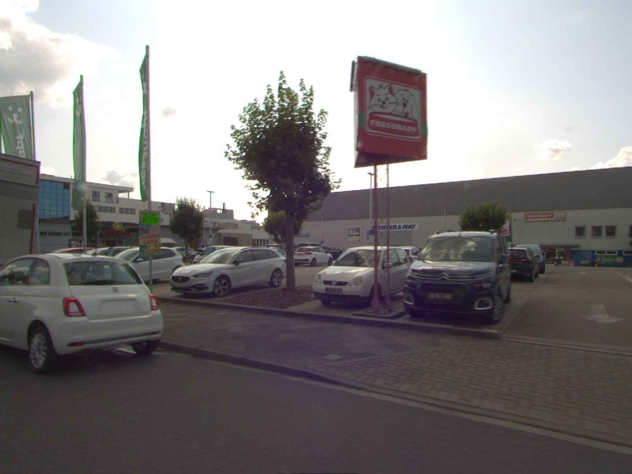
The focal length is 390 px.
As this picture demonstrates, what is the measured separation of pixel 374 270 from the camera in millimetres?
8608

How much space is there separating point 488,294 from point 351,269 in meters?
3.53

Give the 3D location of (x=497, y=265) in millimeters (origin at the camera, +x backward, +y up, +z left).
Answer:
(-7626, -550, -3603)

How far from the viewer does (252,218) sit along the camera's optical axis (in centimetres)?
1237

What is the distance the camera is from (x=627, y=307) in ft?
30.7

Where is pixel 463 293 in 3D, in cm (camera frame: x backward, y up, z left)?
(-706, -99, -271)

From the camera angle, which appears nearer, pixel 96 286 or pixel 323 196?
pixel 96 286

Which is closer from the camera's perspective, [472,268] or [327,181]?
[472,268]

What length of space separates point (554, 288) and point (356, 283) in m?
9.32

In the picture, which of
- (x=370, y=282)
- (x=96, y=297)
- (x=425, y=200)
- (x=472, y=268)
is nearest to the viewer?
(x=96, y=297)

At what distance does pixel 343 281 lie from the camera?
925 centimetres

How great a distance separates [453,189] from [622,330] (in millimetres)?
57916

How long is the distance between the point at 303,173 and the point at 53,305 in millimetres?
8141

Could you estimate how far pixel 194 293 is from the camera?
1247 centimetres

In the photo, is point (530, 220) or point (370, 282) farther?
point (530, 220)

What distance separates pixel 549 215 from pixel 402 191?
22279 mm

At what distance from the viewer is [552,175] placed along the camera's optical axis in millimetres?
54345

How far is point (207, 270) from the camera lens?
11.6m

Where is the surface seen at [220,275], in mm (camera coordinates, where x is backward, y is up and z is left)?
(-11835, -1138, 2906)

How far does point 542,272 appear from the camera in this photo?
2081cm

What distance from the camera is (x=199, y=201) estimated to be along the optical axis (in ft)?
129

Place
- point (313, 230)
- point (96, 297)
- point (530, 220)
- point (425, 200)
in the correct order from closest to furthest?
point (96, 297) → point (530, 220) → point (425, 200) → point (313, 230)

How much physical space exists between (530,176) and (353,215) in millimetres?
29092
